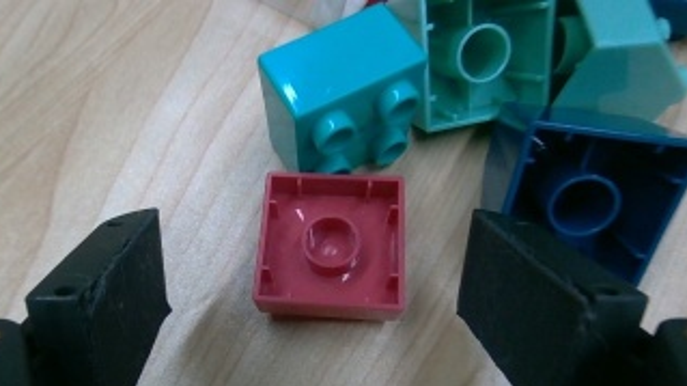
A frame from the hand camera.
Hey, how wide's the red block near (328,266) in cm? Number only. Answer: 3.1
What depth would a depth sensor at the camera report for the red block near (328,266) in cm? Number only. Answer: 10.2
